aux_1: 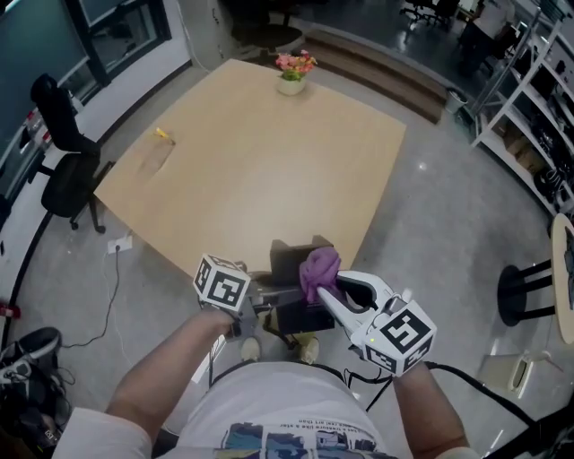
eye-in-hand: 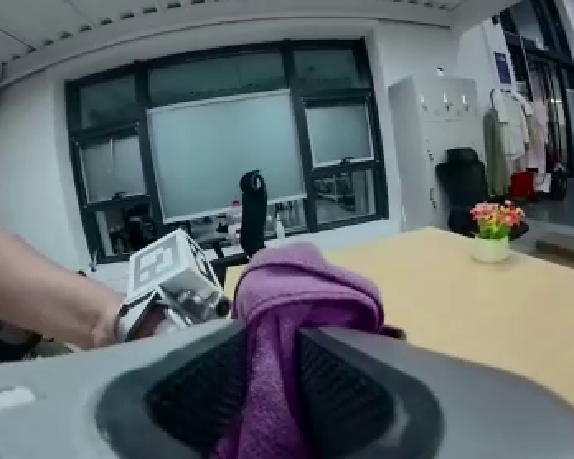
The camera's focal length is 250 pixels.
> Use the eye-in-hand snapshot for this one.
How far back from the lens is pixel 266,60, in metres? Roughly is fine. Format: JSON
{"result_m": 2.3}
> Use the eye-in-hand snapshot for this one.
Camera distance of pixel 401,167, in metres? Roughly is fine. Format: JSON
{"result_m": 2.3}
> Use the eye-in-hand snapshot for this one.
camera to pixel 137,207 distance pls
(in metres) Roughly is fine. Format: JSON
{"result_m": 2.4}
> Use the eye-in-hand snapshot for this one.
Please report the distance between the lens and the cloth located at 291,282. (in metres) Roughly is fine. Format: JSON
{"result_m": 0.1}
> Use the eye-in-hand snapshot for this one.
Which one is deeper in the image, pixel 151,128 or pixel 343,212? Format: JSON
{"result": "pixel 343,212"}
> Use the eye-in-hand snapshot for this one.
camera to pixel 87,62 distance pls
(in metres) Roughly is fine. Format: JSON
{"result_m": 1.7}
